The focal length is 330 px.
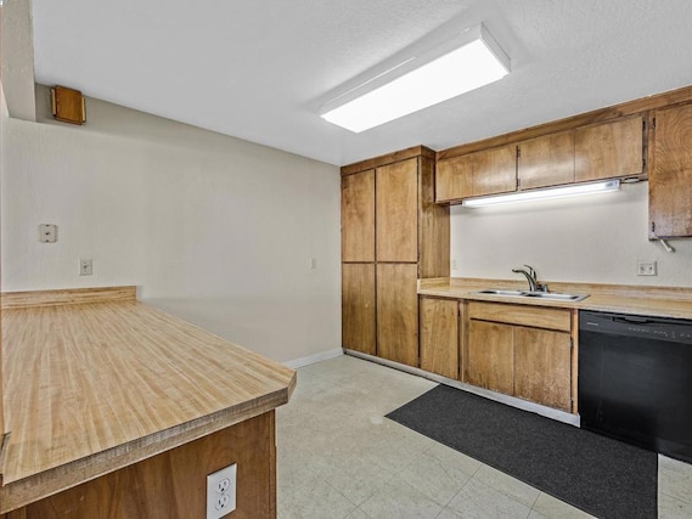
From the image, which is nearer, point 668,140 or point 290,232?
point 668,140

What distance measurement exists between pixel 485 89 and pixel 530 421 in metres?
2.36

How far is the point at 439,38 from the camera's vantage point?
64.9 inches

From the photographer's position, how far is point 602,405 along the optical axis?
2.21 m

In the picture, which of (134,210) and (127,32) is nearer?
(127,32)

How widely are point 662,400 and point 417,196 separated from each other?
7.78 ft

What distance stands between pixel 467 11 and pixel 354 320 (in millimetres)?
3159

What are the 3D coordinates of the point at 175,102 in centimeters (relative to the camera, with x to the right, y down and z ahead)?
(-123, -114, 245)

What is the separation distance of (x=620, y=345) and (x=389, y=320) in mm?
1995

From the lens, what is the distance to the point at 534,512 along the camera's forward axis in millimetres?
1585

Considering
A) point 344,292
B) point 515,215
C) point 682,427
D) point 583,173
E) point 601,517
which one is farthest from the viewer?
point 344,292

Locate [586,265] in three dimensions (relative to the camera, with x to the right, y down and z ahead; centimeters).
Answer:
(204, 5, 278)

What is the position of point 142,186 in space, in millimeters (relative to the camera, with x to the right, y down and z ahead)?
(-1561, -561, 2598)

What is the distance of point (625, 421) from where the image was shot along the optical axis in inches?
83.4

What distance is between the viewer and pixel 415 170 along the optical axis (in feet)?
11.1

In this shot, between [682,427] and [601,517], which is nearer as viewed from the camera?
[601,517]

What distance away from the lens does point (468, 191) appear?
125 inches

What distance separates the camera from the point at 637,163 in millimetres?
2299

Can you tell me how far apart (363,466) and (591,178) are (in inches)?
102

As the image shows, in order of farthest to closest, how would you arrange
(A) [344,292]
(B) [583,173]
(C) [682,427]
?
(A) [344,292] > (B) [583,173] > (C) [682,427]

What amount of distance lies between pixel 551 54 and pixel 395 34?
2.86 feet

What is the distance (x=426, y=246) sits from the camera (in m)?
3.45

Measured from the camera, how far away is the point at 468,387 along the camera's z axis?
2.95m
